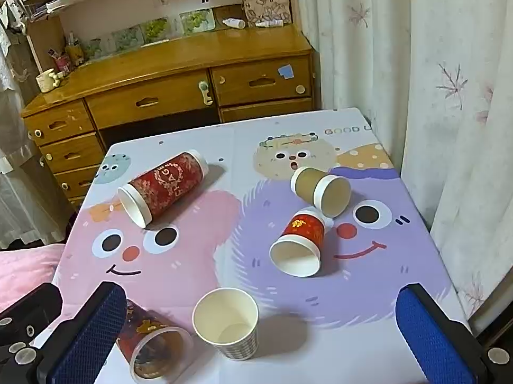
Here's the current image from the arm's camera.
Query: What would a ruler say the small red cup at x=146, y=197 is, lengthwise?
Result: approx. 7.4 inches
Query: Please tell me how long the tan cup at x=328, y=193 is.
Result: approx. 4.3 inches
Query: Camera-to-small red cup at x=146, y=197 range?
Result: approx. 22.1 inches
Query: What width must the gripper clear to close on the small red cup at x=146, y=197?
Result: approx. 3.0 inches
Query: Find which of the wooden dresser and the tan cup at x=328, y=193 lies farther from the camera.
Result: the wooden dresser
